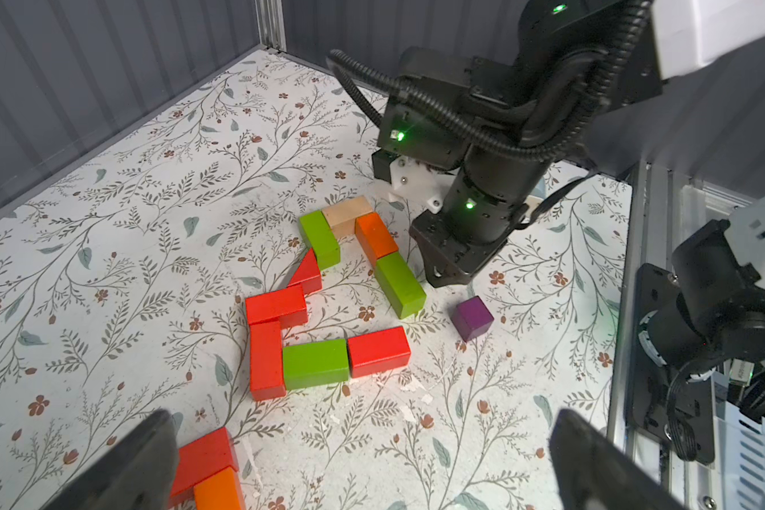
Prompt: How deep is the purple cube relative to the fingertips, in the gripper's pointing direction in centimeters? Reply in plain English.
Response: Along where the gripper points, the separation between its tips and the purple cube is 24.1 centimetres.

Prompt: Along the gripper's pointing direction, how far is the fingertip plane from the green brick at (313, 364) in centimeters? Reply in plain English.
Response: Ignoring sideways offset, the green brick at (313, 364) is ahead of the fingertips along the gripper's pointing direction by 19.5 centimetres.

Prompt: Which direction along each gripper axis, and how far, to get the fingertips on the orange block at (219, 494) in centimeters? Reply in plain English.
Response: Your fingertips get to the orange block at (219, 494) if you move the hand 10.7 centimetres left, 22.1 centimetres down and 10.5 centimetres forward.

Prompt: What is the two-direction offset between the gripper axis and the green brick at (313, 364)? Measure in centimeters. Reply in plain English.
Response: The sideways and vertical offset from the gripper's axis to the green brick at (313, 364) is 4.4 centimetres left and 19.1 centimetres down.

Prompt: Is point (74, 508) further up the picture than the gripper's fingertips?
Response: No.

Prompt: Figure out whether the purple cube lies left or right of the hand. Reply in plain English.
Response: Compared with the jaws, the purple cube is off to the right.

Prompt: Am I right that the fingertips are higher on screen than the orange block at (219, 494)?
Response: Yes.

